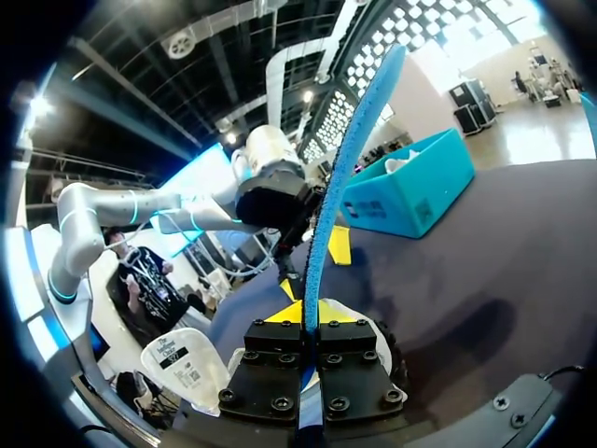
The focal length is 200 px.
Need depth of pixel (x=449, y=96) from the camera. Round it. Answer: Its depth is about 331 centimetres.
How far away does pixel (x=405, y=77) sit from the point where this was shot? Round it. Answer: 386 centimetres.
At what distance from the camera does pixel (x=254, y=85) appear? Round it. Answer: I'd say 454 centimetres.
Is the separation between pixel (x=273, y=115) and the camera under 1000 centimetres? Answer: Yep
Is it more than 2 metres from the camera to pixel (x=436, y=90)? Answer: Yep
